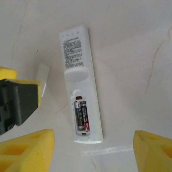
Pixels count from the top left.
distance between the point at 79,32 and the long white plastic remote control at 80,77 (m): 0.066
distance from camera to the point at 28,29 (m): 0.273
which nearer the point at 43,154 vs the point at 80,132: point at 43,154
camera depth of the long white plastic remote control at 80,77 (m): 0.211
